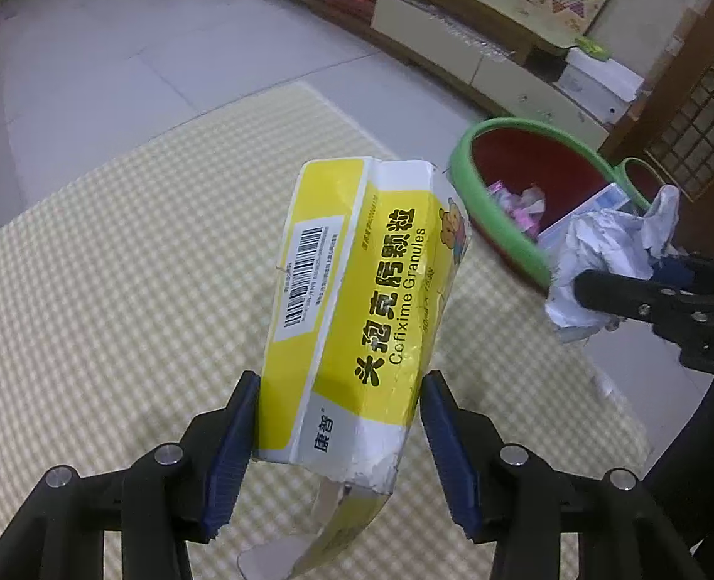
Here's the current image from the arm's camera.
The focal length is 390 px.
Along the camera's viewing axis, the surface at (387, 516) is 21.0 centimetres out.
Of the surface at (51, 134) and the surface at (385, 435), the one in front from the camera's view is the surface at (385, 435).
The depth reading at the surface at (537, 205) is 43.9 centimetres.
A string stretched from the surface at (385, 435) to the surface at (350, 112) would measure 113.1 centimetres.
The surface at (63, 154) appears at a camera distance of 82.6 centimetres.
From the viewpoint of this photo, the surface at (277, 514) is 19.9 centimetres away.
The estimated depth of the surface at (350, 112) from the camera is 107.5 centimetres.
